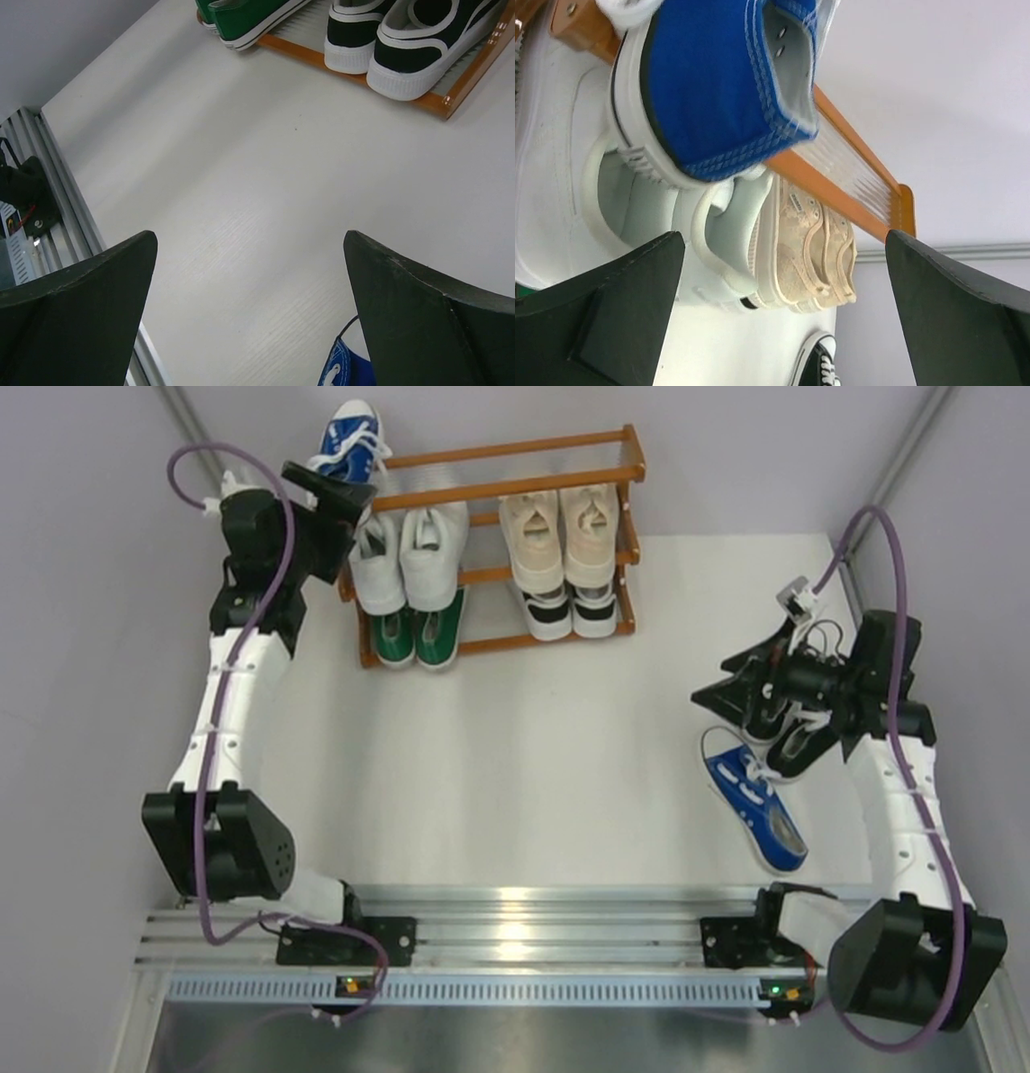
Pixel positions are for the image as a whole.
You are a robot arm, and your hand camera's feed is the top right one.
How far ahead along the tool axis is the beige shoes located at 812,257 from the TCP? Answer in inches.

5.0 inches.

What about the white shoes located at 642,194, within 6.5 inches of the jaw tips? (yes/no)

Yes.

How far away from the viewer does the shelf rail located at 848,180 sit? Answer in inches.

14.6 inches.

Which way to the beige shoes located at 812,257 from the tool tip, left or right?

Right.

